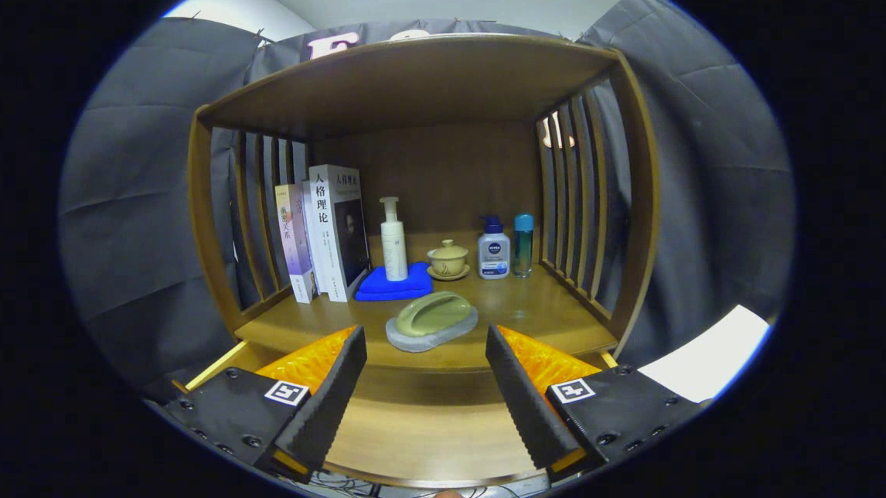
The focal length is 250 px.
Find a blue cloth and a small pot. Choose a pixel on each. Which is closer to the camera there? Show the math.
Blue cloth: pixel (377, 290), depth: about 42.0 cm
Small pot: pixel (445, 257), depth: about 47.2 cm
Compare the depths: 42.0 < 47.2
Closer: blue cloth
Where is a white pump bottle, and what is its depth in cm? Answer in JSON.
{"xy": [394, 245], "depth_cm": 46.7}
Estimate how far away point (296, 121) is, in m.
0.360
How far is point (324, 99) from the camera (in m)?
0.296
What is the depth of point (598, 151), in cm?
26.4
